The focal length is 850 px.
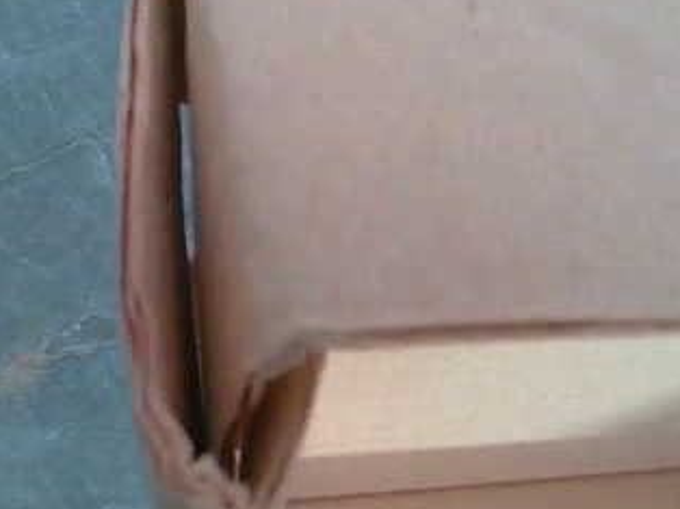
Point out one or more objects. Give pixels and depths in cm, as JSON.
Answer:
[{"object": "paper box", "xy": [540, 89], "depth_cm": 8.1}]

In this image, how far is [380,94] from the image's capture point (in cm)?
7.8

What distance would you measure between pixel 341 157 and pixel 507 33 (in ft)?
0.074

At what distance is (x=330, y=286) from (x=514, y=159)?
21 mm

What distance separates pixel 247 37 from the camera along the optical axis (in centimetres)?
7.8

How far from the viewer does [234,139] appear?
0.073 m

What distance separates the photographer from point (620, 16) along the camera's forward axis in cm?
8.8

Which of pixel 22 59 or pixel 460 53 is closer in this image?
pixel 460 53

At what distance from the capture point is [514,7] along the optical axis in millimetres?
86

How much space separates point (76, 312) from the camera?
0.830 feet

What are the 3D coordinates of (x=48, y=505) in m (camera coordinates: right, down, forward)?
(-0.080, 0.069, 0.224)

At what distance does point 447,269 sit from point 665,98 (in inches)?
1.17

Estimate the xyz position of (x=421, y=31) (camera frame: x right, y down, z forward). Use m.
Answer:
(0.007, -0.021, 0.082)

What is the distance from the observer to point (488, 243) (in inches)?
2.84

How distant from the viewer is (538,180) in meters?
0.076

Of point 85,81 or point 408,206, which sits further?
point 85,81
